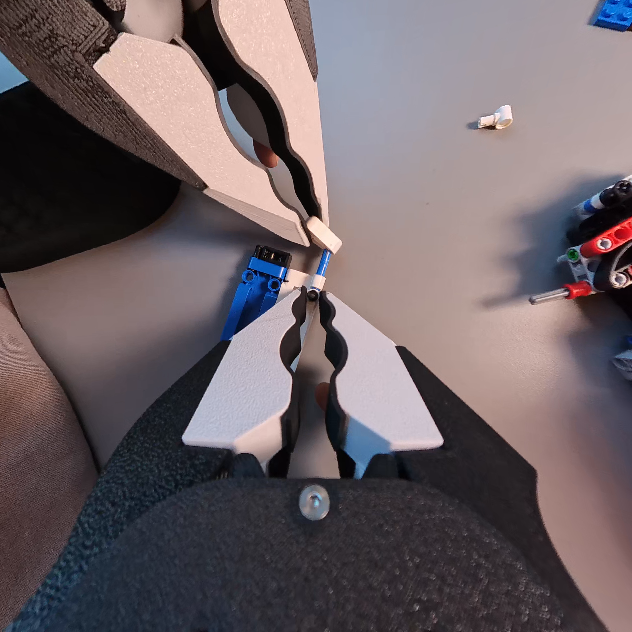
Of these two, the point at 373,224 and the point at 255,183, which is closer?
the point at 255,183

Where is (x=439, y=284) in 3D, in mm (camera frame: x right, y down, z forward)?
(69, -18, 149)

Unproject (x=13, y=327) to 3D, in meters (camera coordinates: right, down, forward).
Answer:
(-0.206, 0.008, 0.180)

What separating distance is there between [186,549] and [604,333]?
0.630 feet

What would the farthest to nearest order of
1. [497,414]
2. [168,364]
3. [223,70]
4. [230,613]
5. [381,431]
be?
[168,364] → [497,414] → [223,70] → [381,431] → [230,613]

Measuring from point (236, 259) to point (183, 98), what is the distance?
92mm

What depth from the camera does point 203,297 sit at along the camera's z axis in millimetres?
172

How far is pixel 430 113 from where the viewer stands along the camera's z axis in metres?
0.158

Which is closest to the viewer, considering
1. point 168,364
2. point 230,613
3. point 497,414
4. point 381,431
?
point 230,613

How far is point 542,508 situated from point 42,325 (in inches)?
12.81

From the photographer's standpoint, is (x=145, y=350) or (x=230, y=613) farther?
(x=145, y=350)

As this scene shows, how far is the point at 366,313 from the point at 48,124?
0.811 ft

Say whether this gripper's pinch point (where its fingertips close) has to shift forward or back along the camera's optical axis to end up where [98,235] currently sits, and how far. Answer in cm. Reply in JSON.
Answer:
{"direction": "forward", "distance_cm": 2.6}

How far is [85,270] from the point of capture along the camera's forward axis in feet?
0.617

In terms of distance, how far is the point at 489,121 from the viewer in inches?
5.81

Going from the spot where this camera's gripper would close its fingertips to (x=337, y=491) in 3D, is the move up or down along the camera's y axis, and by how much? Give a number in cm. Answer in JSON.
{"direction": "down", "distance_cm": 4.8}

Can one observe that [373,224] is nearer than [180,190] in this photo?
Yes

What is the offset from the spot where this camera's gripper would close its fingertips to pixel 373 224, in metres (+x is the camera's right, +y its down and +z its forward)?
(0.034, -0.040, 0.005)

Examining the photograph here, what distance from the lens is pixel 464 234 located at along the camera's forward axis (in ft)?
0.490

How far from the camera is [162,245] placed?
7.09 inches

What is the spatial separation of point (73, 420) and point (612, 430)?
304 mm

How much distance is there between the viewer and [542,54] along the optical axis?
15.0cm

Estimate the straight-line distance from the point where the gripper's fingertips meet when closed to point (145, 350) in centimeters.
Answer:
12.1

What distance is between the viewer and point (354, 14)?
0.171m

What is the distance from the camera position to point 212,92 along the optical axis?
0.089m

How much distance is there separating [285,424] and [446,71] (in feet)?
0.702

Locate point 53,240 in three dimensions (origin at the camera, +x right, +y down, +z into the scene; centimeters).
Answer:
(-17.5, -5.1, 17.6)
